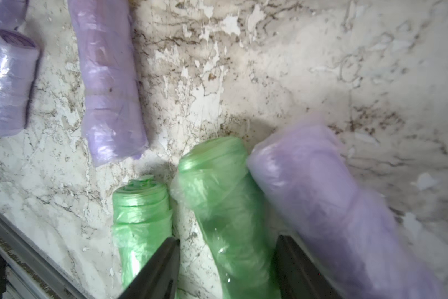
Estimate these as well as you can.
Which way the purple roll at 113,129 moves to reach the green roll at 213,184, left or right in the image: right.
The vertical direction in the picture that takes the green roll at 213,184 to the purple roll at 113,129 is up.
